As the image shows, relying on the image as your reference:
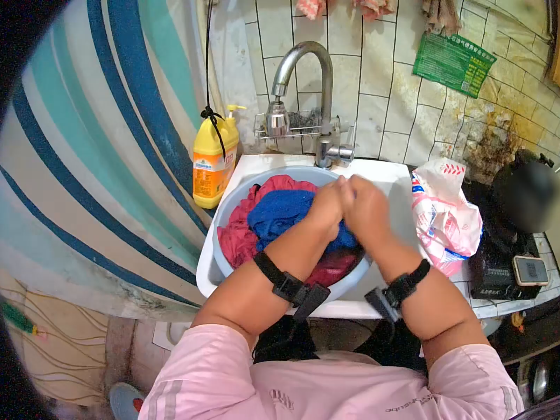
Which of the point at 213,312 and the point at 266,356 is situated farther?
the point at 266,356

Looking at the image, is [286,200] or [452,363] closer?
[452,363]

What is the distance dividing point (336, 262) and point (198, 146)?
0.382 meters

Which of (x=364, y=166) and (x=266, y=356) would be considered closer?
(x=266, y=356)

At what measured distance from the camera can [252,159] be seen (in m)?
0.606

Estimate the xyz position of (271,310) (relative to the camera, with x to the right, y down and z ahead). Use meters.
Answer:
(-0.016, 0.142, 0.285)

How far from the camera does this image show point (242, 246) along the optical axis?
41.2cm

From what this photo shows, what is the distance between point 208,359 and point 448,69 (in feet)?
2.238

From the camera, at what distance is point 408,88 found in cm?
37.5

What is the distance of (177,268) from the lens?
1.424 ft

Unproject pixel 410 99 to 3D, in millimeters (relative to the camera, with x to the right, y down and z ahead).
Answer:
(297, -271, 393)

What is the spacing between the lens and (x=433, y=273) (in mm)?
261

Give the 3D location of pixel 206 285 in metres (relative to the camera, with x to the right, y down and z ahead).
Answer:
(-0.150, 0.144, 0.390)

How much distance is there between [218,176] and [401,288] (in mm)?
446

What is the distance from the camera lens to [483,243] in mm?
347

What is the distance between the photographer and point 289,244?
0.311 metres

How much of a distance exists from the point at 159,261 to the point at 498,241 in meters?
0.818

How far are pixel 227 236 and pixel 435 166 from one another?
44.3 centimetres

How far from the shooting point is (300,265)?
12.11 inches

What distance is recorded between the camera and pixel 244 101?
0.526 metres

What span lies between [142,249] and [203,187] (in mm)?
203
